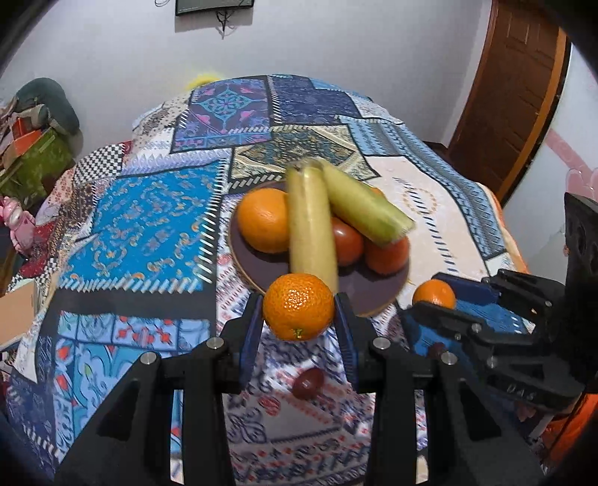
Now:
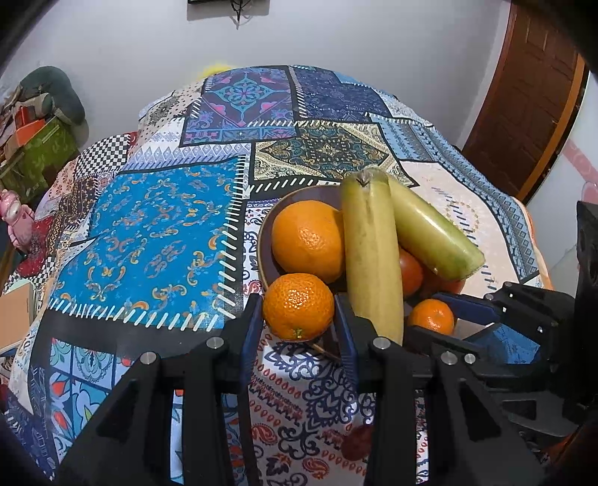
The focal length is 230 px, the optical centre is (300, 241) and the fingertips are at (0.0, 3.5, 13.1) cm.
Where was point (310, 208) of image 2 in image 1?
[267, 194]
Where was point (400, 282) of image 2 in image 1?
[333, 245]
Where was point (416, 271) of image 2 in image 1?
[356, 241]
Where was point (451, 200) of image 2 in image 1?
[409, 187]
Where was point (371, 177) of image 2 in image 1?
[305, 164]
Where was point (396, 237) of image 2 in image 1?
[329, 210]
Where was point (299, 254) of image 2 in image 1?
[256, 227]
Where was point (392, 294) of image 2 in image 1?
[325, 254]
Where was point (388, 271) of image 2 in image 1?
[320, 236]
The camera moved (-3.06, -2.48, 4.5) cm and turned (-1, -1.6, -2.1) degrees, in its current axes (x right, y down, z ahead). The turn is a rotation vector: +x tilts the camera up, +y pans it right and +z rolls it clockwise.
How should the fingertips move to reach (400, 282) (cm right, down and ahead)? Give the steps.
Same point in image 1: (333, 245)
Lens distortion: too large to triangulate
Depth by eye ≈ 12.3 cm
Right of the camera ≈ 5.8 cm
Down from the camera ≈ 2.3 cm
Offset = (right, down, depth) − fingertips = (5.8, 2.3, 12.3) − (0.0, 3.5, 13.1) = (5.8, -1.2, -0.8) cm
Is that point where the fingertips would close? no
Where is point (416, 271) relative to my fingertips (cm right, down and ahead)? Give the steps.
Same point in image 1: (356, 241)
Lens distortion: too large to triangulate
Depth by eye ≈ 14.9 cm
Right of the camera ≈ 8.4 cm
Down from the camera ≈ 2.2 cm
Offset = (right, down, depth) − fingertips = (8.4, 2.2, 14.9) − (0.0, 3.5, 13.1) = (8.4, -1.3, 1.8) cm
Is that point where the fingertips would close? no
